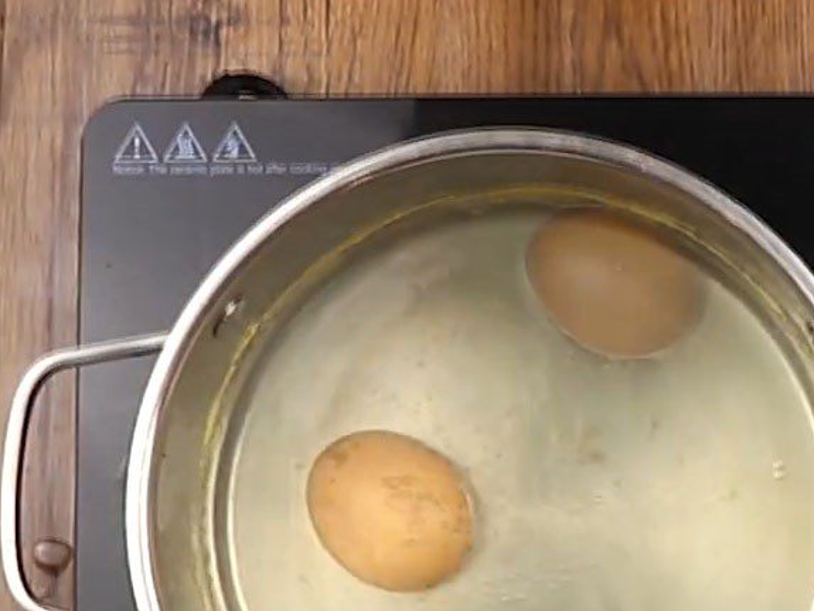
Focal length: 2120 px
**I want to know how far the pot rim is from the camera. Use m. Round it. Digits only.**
0.60

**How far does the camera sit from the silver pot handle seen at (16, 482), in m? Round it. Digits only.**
0.61

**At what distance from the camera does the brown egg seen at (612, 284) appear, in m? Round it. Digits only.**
0.68

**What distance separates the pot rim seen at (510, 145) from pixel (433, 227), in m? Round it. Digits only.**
0.09

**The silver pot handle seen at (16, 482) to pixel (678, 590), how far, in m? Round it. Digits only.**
0.22

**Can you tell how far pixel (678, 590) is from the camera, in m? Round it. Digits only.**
0.68

